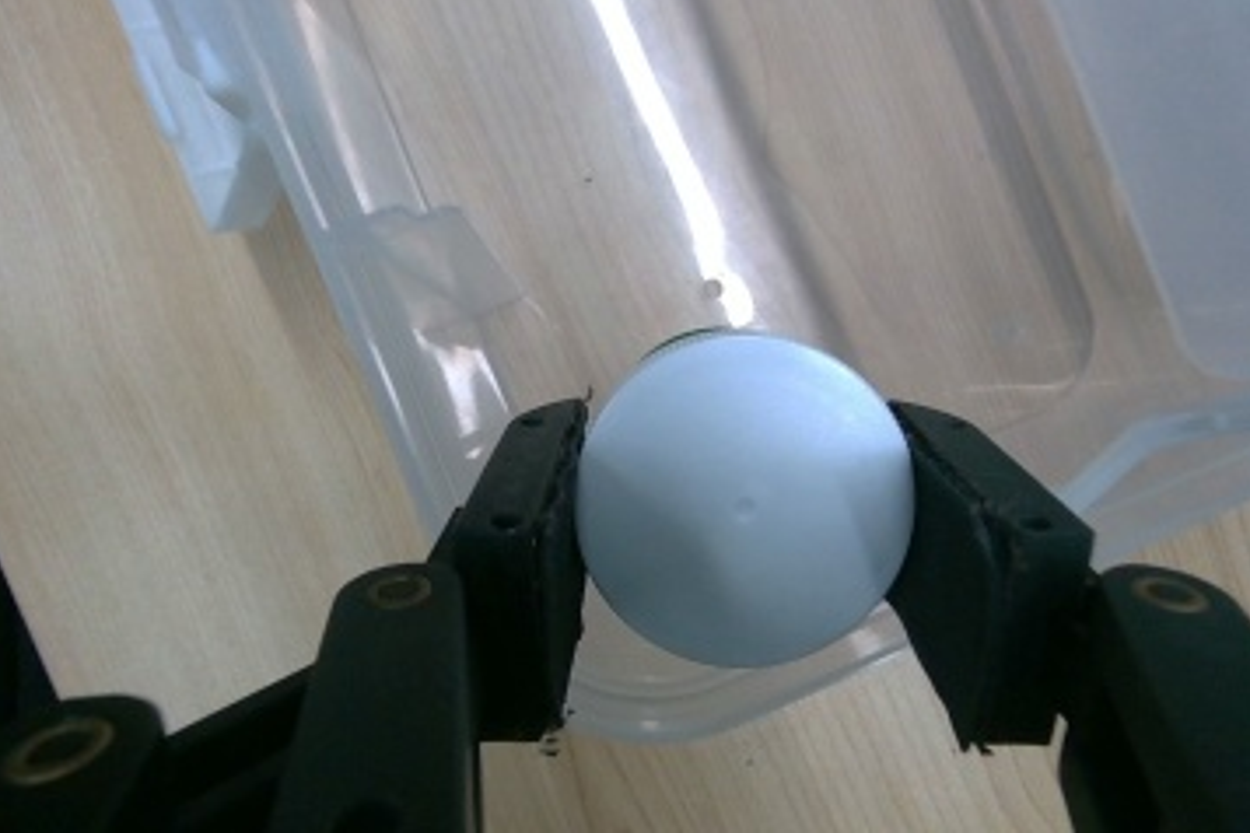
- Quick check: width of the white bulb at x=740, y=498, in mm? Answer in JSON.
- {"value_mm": 39}
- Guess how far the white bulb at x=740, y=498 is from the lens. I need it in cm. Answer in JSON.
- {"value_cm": 8.6}
